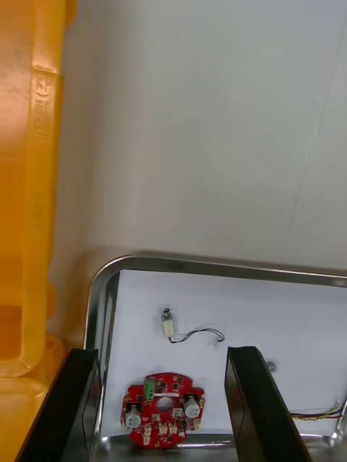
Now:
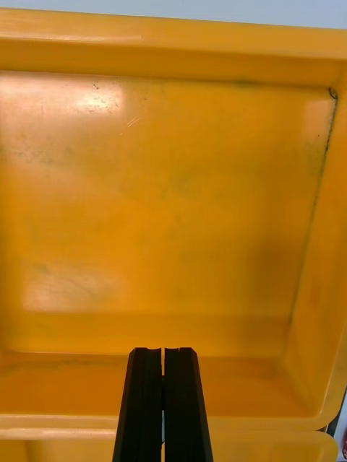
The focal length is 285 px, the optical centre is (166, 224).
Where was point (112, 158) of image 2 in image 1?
out of view
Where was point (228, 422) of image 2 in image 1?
out of view
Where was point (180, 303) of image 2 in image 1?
out of view
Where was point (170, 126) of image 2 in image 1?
out of view
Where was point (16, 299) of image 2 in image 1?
out of view
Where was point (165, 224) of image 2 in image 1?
out of view
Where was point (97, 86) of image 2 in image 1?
out of view
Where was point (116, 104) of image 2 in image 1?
out of view
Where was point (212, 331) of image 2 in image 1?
out of view
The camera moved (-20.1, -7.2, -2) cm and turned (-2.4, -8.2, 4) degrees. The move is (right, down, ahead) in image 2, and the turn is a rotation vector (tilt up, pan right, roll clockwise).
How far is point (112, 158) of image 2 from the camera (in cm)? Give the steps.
Match in image 1: out of view, so can't triangulate
Depth by eye ≈ 24.1 cm
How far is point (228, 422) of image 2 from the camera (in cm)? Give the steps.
Match in image 1: out of view, so can't triangulate
Depth by eye ≈ 24.4 cm
